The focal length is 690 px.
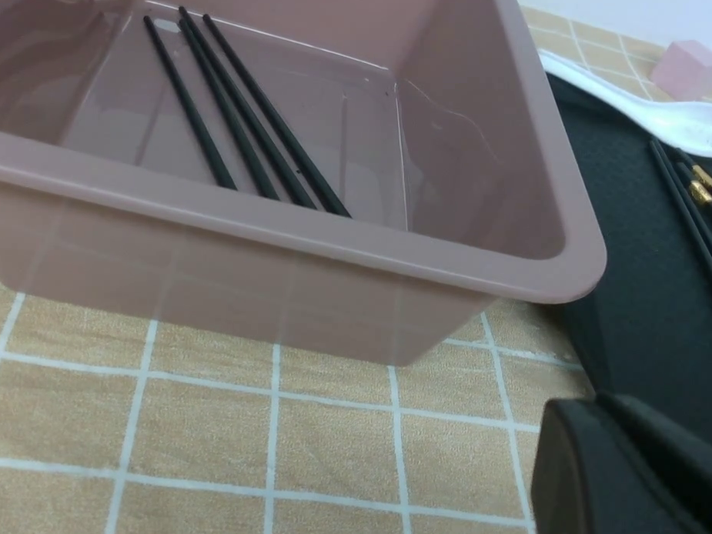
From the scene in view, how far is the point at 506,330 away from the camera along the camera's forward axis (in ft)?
1.049

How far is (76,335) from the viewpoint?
0.802ft

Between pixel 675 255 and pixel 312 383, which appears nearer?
pixel 312 383

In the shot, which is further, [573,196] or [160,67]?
[160,67]

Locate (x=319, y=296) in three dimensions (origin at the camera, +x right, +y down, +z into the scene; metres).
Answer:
(-0.012, 0.010, 0.233)

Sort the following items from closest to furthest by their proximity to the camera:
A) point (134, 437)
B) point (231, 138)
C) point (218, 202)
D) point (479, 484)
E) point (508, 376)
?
1. point (218, 202)
2. point (134, 437)
3. point (479, 484)
4. point (508, 376)
5. point (231, 138)

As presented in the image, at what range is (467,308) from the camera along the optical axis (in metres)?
0.235

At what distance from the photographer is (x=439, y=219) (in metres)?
0.327

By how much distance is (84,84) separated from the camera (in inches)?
13.38

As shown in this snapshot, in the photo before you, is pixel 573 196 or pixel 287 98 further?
pixel 287 98

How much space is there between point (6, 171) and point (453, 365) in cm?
18.9

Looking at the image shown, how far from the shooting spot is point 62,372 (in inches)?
9.16

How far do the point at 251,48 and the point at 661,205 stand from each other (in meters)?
0.266

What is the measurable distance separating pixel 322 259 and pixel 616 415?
0.118 m

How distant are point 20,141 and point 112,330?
0.092 metres

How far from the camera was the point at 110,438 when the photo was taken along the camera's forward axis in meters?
0.222

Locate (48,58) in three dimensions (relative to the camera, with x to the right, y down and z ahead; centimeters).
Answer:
(-13.5, -9.2, 30.1)

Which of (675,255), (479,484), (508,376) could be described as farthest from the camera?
(675,255)

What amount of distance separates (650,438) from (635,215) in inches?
13.66

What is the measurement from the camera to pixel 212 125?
35.2 cm

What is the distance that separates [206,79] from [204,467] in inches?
8.93

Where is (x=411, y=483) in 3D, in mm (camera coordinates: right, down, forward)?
(20, 77, 247)

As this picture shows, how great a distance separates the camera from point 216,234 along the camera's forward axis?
20.4 cm
